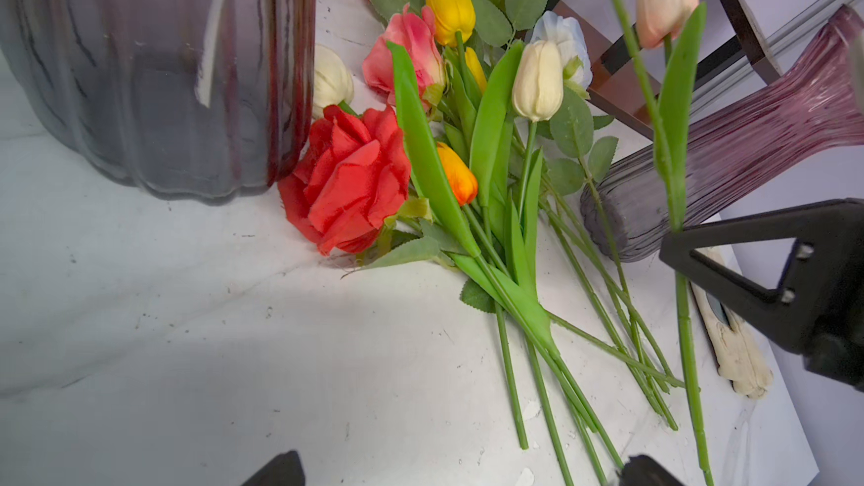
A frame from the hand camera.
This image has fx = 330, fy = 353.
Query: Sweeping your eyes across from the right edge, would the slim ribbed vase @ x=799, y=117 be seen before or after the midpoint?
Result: before
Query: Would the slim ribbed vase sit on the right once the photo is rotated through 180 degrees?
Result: no
